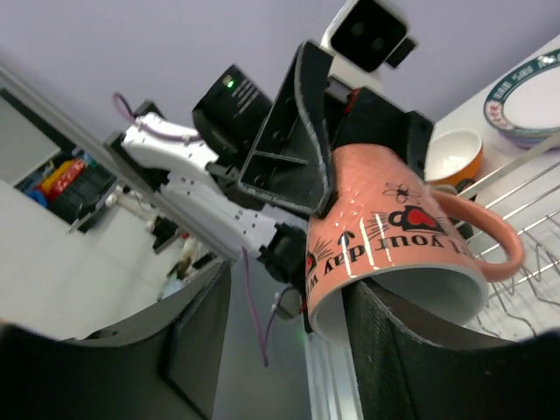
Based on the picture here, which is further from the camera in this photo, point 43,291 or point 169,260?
point 169,260

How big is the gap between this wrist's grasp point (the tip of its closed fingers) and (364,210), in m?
0.042

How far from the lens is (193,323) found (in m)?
0.086

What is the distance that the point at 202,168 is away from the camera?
16.02 inches

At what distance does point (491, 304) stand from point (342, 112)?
33.2 cm

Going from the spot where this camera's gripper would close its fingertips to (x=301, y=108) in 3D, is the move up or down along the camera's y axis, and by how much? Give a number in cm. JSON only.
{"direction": "up", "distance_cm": 7.4}

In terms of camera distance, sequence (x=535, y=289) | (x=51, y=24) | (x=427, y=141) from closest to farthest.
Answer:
(x=427, y=141) → (x=535, y=289) → (x=51, y=24)

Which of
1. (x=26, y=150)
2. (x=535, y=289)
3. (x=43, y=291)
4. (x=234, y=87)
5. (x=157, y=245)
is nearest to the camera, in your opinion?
(x=234, y=87)

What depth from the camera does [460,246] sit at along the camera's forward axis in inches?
4.73

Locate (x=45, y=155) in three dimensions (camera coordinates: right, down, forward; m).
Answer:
(-2.021, -0.504, 2.850)

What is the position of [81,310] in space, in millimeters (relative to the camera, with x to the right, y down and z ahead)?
(-1421, 656, 2358)

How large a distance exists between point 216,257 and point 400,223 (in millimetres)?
940

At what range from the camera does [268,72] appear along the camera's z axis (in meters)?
0.709

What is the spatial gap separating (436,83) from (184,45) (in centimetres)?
53.2

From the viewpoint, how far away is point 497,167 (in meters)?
0.550

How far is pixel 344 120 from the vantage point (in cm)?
23.0

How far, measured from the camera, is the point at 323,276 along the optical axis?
0.409 feet

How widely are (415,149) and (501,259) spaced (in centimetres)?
31.0

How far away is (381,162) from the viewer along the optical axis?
0.152 meters

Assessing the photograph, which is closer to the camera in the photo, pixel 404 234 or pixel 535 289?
pixel 404 234

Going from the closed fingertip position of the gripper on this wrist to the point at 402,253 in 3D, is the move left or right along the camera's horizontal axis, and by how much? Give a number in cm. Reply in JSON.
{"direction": "right", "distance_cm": 3.9}

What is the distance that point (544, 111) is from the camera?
20.24 inches

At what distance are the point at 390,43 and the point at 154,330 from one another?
23.8 cm

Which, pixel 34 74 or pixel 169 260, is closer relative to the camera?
pixel 34 74

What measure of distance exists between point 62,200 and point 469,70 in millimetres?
2990

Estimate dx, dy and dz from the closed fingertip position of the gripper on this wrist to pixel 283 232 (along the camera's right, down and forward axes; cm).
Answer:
(-0.4, 1.0, 42.7)

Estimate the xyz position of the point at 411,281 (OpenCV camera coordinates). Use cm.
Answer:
(5.6, 3.0, 15.4)
